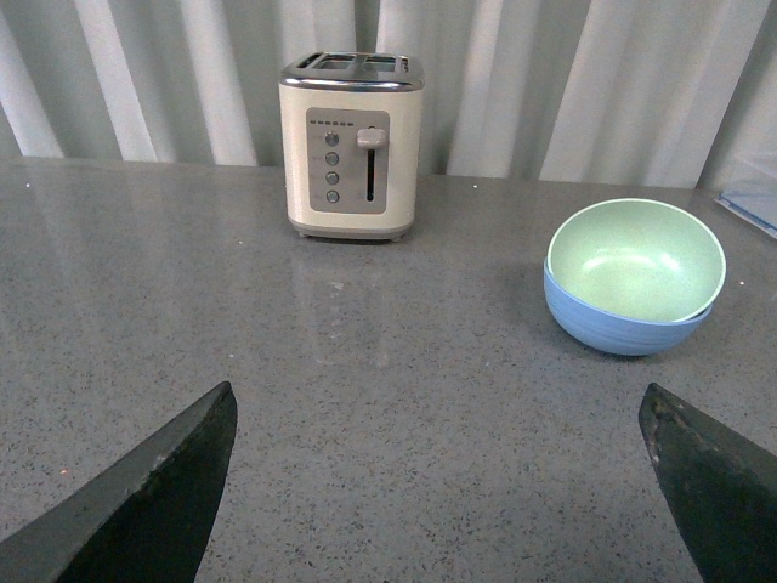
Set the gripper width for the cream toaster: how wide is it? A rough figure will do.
Something like 14 cm.
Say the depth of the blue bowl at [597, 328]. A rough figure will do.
Approximately 37 cm.
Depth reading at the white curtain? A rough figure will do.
I'd say 72 cm.
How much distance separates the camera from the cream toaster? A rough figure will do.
About 48 cm.
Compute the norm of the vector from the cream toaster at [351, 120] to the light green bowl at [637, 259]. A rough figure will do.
I'd say 30 cm.
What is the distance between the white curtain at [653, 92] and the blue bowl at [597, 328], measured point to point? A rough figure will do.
approx 54 cm
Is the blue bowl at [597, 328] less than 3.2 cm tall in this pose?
No
